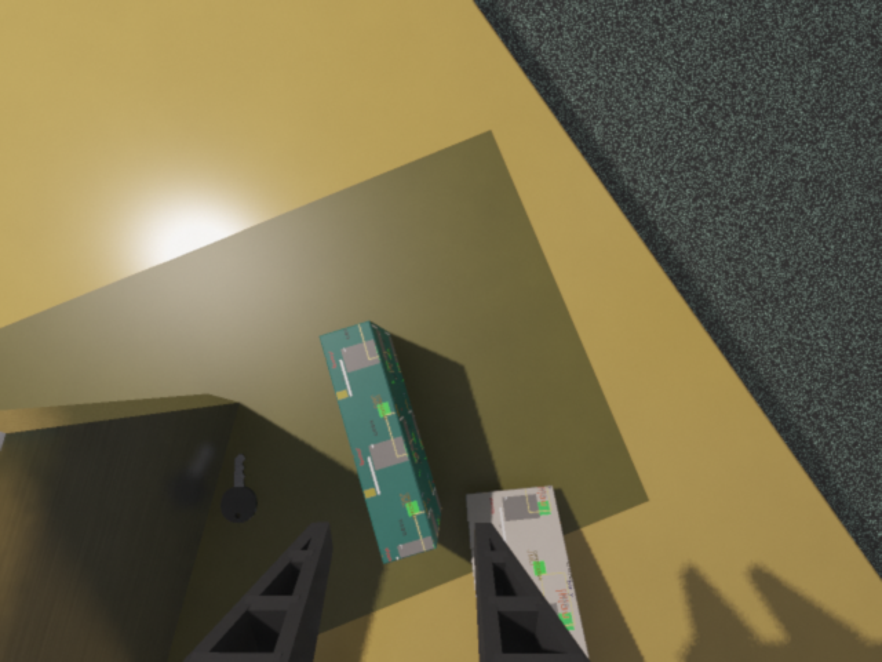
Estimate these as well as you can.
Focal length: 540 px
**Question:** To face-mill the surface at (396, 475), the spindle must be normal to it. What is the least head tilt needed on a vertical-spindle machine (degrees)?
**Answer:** 0

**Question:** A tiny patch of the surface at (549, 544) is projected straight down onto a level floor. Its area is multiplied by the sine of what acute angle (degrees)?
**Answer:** 54

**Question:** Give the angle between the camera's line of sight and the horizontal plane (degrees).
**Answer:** 85

